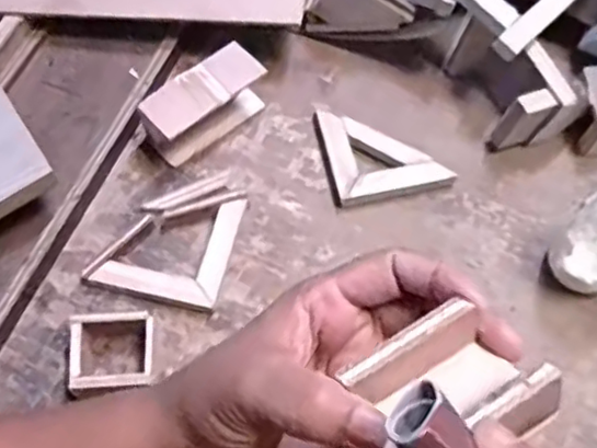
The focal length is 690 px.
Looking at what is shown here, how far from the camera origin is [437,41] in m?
0.659

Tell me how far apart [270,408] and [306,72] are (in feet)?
1.599

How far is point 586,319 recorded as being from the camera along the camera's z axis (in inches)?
23.41

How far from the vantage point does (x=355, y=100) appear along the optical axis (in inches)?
26.57

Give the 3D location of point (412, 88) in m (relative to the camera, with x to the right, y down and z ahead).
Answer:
(0.110, -0.134, 0.682)

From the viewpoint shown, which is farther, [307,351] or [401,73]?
[401,73]

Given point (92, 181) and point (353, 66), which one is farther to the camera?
point (353, 66)

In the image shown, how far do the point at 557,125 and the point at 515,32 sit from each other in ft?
0.338

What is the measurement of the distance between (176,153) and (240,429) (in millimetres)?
410

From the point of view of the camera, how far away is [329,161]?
0.631 metres

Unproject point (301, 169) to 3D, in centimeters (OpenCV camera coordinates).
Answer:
(0.2, -5.1, 63.4)

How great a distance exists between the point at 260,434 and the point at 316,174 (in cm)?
39.7

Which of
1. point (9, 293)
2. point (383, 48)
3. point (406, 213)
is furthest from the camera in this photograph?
point (383, 48)

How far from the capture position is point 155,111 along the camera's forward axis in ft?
1.931

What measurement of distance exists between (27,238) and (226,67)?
23.0 centimetres

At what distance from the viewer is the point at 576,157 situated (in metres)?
0.661

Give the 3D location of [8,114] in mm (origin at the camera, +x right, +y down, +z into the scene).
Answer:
(-247, -93, 566)

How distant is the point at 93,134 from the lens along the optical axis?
2.084 ft

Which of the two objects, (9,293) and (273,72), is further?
(273,72)

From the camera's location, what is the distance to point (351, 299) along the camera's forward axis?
28.3 cm

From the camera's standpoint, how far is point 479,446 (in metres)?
0.194

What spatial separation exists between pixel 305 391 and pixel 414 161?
16.47 inches

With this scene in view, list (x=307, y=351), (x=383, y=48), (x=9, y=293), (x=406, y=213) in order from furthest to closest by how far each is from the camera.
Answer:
(x=383, y=48) → (x=406, y=213) → (x=9, y=293) → (x=307, y=351)
